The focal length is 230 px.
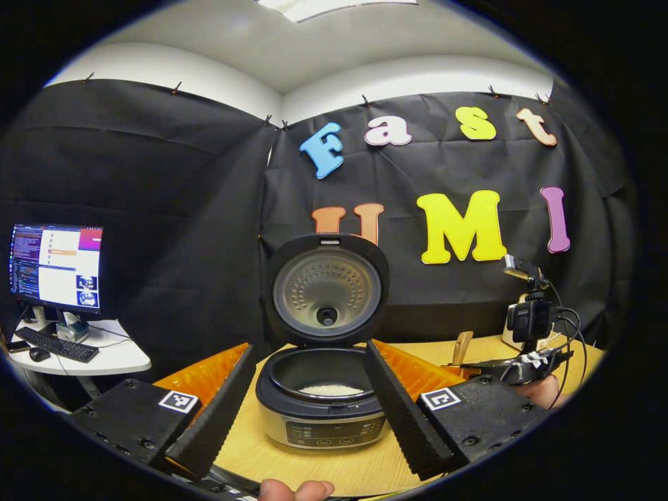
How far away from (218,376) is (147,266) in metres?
0.828

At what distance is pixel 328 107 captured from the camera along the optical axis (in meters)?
1.419

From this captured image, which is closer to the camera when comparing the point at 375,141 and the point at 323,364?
the point at 323,364

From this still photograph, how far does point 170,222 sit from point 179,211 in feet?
0.211

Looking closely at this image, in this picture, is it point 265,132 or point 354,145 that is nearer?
point 354,145

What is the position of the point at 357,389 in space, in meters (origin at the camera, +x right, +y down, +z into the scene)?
(0.053, 0.302, 0.347)

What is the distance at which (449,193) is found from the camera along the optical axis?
0.725 metres

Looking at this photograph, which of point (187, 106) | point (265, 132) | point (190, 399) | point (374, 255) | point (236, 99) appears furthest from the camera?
point (236, 99)

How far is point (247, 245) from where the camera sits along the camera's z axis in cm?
96.2

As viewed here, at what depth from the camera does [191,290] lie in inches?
29.31

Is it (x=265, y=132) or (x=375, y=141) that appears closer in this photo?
(x=375, y=141)

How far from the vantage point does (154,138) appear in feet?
1.847

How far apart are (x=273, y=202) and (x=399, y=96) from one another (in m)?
0.936

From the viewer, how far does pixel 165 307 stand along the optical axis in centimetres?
65.2

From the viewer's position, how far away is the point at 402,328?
75.6cm

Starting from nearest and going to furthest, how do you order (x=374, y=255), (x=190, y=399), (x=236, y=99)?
(x=190, y=399)
(x=374, y=255)
(x=236, y=99)

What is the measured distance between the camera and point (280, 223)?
3.265 ft

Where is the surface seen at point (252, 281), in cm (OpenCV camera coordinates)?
(-37.1, 16.3, 95.7)

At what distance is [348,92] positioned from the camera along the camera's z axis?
134.4 centimetres

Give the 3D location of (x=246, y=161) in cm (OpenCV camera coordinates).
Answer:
(-43.7, -52.6, 98.4)

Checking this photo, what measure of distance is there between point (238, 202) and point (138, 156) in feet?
1.777

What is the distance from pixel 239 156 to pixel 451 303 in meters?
1.192

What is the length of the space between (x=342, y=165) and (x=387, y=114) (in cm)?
39.6
